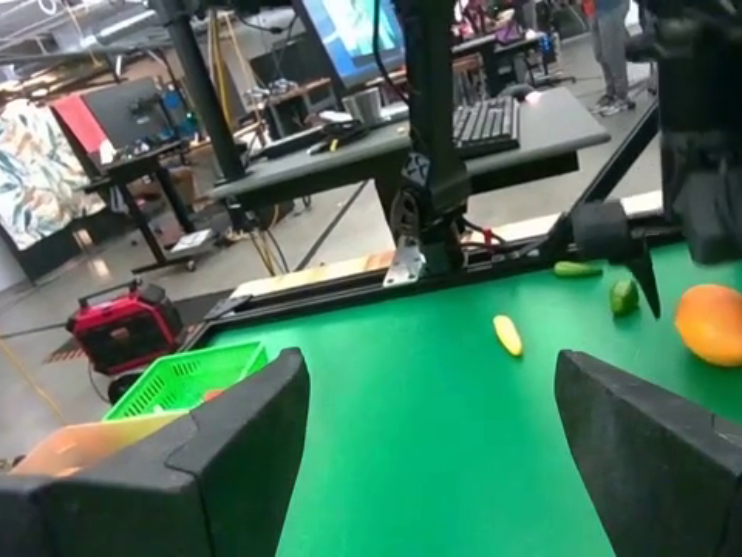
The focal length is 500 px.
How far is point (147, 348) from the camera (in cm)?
274.6
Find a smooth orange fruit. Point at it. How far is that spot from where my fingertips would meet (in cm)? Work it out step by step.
Where the fingertips would meet: at (435, 371), depth ≈ 11.0 cm
Smooth orange fruit: at (719, 324), depth ≈ 37.4 cm
Ahead = object depth - fingertip depth = 37.4 - 11.0 = 26.4 cm
Right of the fingertips ≈ 23.9 cm
Down from the fingertips ≈ 1.2 cm
Straight-line distance = sqrt(ahead^2 + right^2 + down^2) = sqrt(26.4^2 + 23.9^2 + 1.2^2) = 35.6 cm
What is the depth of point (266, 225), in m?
1.176
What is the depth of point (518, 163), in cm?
89.8
